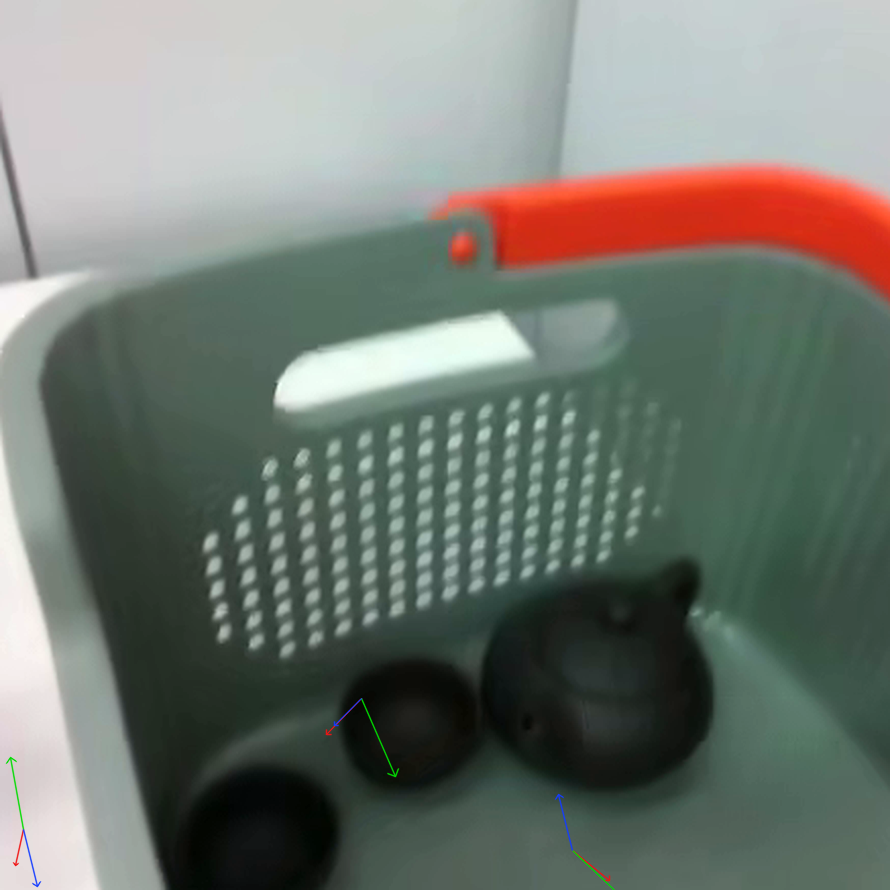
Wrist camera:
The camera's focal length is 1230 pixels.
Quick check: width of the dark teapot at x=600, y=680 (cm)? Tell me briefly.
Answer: About 7.7 centimetres, judging by the image.
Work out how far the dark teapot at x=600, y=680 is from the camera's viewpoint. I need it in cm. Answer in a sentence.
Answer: Its depth is about 40.0 centimetres.
